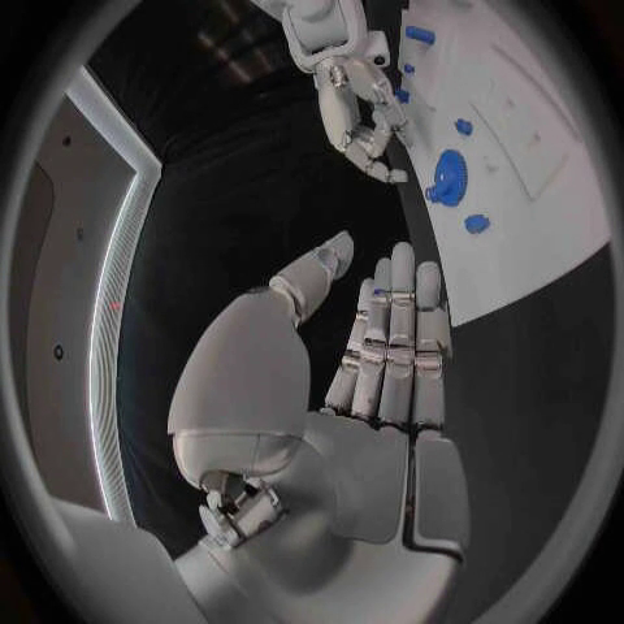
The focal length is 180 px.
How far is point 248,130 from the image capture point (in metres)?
0.97

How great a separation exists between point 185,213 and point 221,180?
0.915ft

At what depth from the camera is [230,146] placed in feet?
3.13

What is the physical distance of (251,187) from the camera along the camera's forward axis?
809 millimetres

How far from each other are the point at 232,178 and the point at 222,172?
12.5 centimetres

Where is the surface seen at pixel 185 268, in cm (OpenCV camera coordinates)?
(-64.1, -17.0, 73.2)

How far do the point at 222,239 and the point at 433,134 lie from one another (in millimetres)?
835

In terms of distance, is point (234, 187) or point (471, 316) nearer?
point (471, 316)

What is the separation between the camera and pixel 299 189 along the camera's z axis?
0.71m

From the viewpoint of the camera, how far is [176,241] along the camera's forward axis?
799mm

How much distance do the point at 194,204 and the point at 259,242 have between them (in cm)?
60.5

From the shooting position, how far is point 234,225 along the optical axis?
0.76 m

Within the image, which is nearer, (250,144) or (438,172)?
(438,172)

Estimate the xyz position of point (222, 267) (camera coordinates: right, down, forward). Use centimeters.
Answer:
(-39.8, -15.3, 70.0)

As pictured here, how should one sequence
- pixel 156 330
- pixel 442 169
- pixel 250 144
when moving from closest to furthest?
pixel 442 169 < pixel 156 330 < pixel 250 144

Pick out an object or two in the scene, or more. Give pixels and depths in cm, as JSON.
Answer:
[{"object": "gear", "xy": [446, 176], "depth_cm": 15.0}]

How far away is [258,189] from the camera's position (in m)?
0.79

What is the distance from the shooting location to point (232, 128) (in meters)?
1.02
